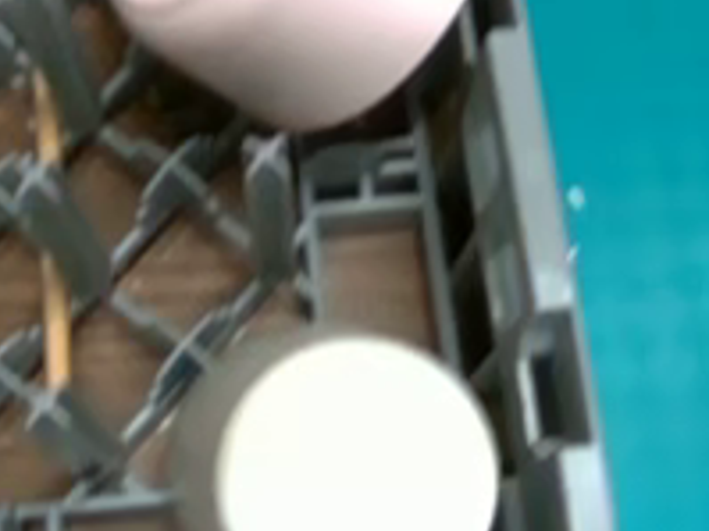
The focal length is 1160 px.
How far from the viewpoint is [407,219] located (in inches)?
13.65

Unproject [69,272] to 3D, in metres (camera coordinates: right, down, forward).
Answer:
(-0.077, 0.002, 0.309)

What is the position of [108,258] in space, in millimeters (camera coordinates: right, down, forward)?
(-70, -2, 324)

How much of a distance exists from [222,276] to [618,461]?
12.6 centimetres

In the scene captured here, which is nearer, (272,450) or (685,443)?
(272,450)

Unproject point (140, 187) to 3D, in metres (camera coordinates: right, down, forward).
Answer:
(-0.064, -0.023, 0.345)

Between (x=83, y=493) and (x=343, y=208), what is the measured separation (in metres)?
0.111

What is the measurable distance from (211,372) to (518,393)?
7.7 cm

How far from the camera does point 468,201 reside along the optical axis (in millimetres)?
319

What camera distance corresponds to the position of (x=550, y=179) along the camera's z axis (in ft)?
0.845

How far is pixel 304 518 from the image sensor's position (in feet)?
0.752

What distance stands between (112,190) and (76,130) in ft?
0.067

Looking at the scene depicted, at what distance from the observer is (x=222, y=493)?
230 millimetres

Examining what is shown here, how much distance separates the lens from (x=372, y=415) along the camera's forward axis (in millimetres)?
234

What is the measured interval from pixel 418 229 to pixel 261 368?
117mm

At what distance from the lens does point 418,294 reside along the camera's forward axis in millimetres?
341

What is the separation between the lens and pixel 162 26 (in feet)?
0.932

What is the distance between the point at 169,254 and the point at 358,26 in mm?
107

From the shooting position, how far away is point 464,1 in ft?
0.957
